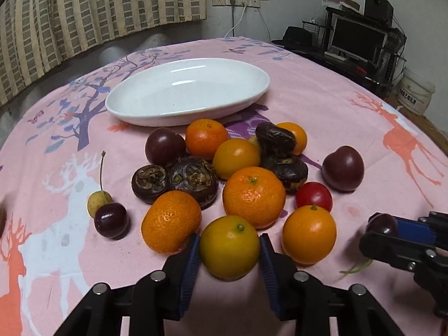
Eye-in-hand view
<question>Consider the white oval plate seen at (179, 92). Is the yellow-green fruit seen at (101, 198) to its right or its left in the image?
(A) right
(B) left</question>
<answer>B</answer>
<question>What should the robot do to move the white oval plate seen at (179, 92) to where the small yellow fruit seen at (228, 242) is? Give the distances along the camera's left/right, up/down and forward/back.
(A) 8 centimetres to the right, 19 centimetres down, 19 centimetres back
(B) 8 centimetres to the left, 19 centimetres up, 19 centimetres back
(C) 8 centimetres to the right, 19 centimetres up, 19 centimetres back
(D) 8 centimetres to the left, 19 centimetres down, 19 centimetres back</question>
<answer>A</answer>
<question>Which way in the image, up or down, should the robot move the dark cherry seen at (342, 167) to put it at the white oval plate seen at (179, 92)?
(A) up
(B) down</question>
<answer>A</answer>
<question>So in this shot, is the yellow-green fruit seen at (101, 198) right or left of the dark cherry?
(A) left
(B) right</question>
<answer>A</answer>
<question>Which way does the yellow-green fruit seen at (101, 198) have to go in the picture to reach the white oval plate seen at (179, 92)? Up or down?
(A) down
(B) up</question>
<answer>B</answer>
